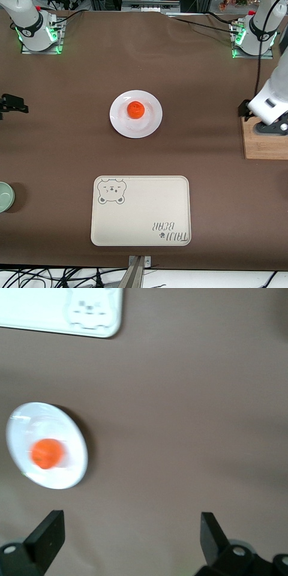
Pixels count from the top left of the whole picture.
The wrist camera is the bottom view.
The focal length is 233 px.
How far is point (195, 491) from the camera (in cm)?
52.0
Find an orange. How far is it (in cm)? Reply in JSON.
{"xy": [47, 453], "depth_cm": 53.8}
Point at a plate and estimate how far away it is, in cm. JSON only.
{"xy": [70, 471], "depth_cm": 59.6}
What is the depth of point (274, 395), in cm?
41.6
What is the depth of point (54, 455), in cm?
54.8
